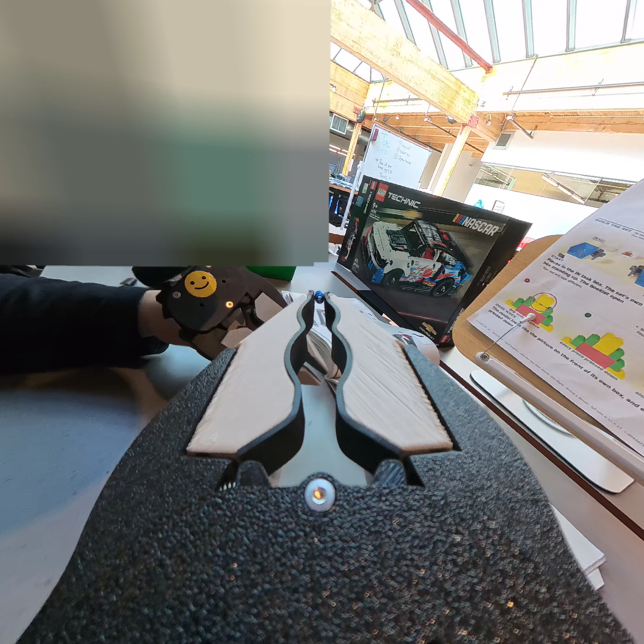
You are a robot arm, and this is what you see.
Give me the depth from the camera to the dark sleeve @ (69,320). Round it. The camera is 0.26 meters from the dark sleeve @ (69,320).
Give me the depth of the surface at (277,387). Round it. The camera is 0.08 meters from the surface at (277,387).
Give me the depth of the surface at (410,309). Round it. The camera is 0.62 meters from the surface at (410,309).
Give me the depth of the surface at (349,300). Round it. The camera is 0.63 meters from the surface at (349,300).
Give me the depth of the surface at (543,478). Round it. The camera is 0.33 meters from the surface at (543,478).
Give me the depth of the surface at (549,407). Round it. The camera is 0.34 meters from the surface at (549,407).
